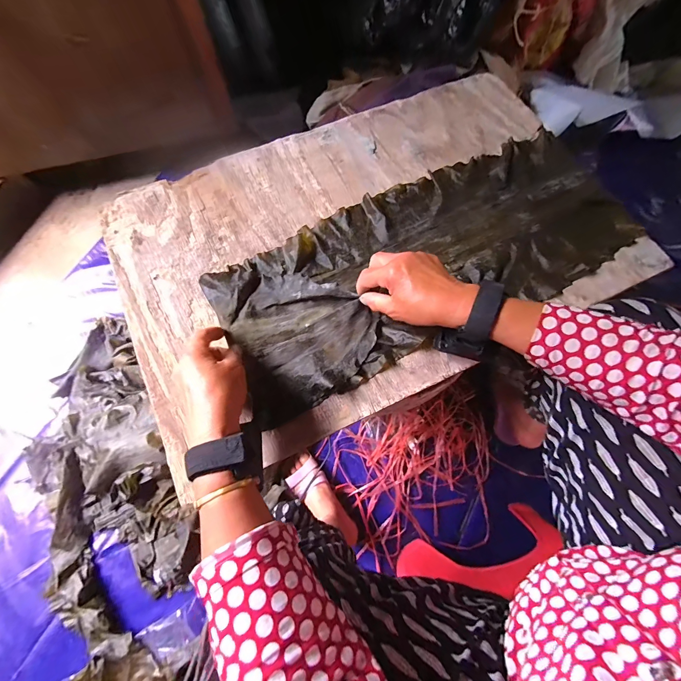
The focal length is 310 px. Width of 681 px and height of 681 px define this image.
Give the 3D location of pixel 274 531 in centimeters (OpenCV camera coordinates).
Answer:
(-5.3, 15.4, 25.2)

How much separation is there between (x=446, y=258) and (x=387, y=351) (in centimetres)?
16.1

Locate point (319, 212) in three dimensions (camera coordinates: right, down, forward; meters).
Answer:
(-0.031, -0.188, 0.461)

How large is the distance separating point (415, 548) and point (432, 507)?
0.09m

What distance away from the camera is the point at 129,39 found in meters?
0.65

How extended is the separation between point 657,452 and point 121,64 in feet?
3.75

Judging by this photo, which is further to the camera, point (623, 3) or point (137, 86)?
point (623, 3)

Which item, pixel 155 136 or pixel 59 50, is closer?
pixel 59 50

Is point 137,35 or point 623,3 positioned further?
point 623,3

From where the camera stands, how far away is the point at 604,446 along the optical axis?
342 millimetres

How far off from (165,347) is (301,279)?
19.6 centimetres

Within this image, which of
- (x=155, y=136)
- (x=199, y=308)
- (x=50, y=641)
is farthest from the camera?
(x=155, y=136)

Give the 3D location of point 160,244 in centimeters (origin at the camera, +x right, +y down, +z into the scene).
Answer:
(-25.7, -13.8, 44.6)

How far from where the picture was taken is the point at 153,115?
2.684 ft

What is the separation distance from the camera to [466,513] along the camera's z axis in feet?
2.29

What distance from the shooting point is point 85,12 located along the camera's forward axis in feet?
1.98

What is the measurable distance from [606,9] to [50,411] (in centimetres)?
170.2

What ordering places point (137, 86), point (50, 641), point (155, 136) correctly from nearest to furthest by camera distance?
point (50, 641) < point (137, 86) < point (155, 136)

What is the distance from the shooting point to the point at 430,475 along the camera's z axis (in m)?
0.70

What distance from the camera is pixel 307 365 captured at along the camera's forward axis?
0.37 metres

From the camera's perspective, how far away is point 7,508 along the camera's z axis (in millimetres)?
710

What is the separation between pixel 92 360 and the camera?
77.8cm

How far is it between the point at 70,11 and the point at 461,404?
1135mm
